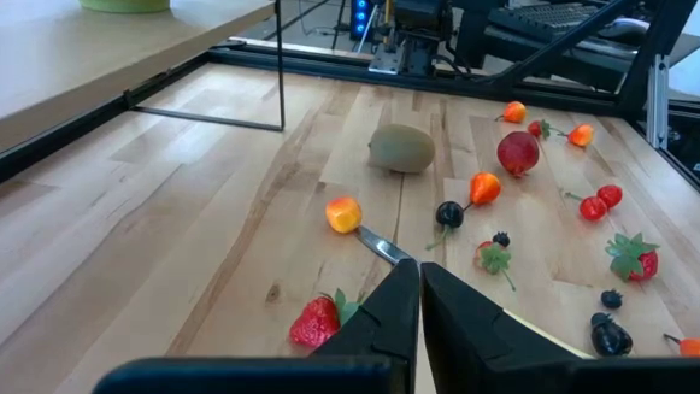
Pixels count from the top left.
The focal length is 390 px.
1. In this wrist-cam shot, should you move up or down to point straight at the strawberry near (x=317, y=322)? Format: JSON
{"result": "down"}
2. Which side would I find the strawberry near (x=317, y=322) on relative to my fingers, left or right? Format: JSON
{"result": "left"}
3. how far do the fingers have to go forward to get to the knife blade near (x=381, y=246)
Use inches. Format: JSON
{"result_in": 8}
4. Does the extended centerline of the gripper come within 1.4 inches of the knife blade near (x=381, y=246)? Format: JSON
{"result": false}
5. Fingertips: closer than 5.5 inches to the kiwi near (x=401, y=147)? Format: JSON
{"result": false}
